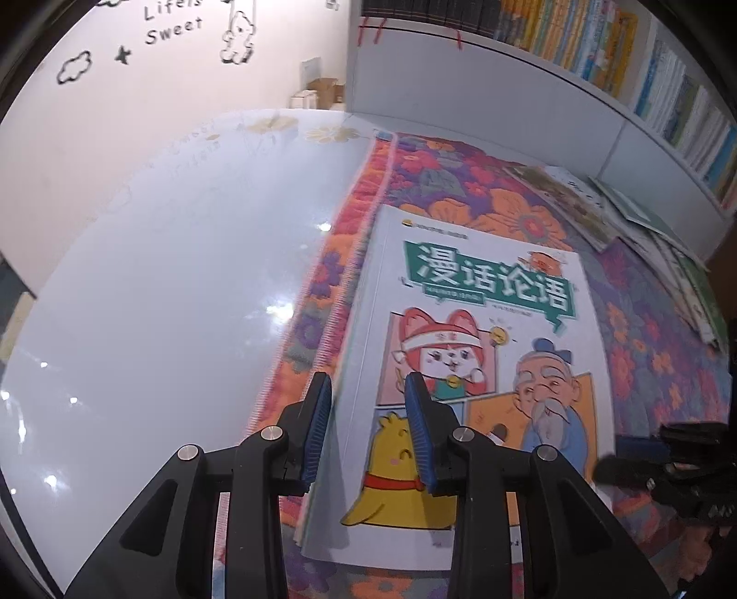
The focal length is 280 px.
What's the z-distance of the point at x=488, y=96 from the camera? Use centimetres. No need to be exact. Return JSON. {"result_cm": 33}
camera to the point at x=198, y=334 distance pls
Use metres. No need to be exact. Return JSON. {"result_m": 0.16}
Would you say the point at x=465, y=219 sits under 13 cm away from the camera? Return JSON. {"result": false}
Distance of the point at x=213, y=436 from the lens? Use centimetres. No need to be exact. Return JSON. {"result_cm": 13}
